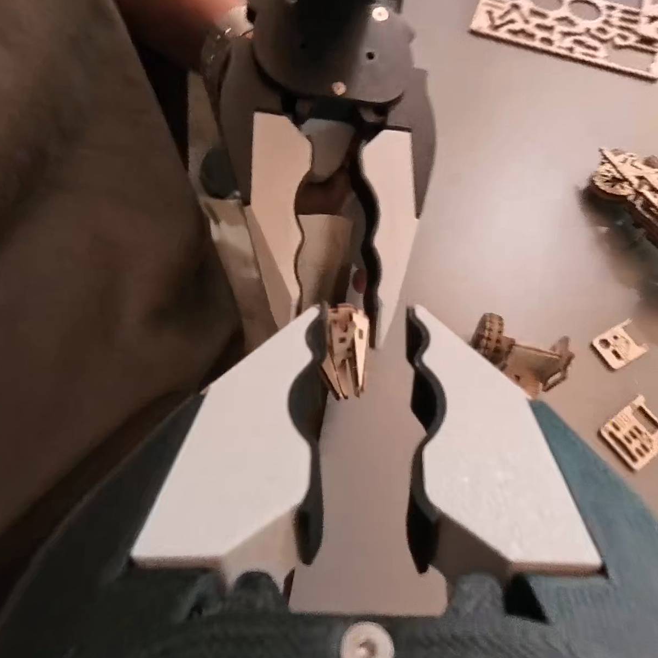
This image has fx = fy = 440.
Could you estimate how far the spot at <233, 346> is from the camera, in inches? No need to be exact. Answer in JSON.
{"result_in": 12}
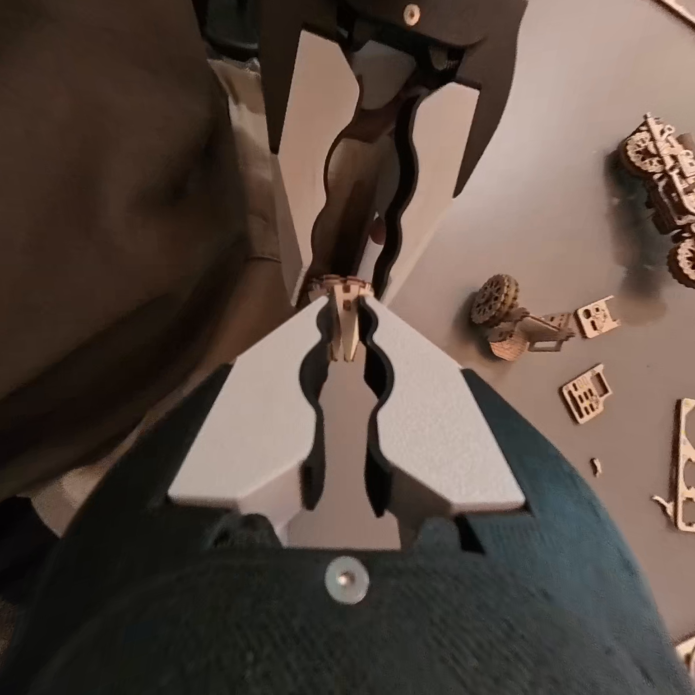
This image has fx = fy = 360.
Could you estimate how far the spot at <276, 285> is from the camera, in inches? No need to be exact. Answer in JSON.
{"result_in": 11}
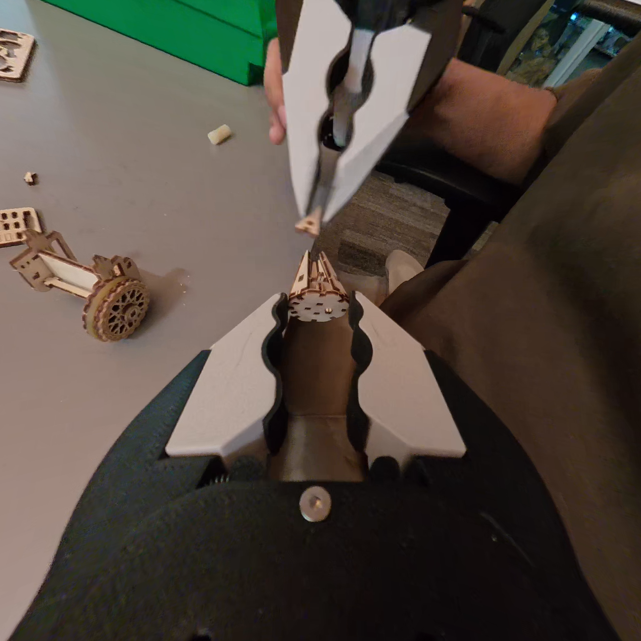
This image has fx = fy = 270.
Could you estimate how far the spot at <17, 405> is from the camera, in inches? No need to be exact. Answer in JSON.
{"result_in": 5}
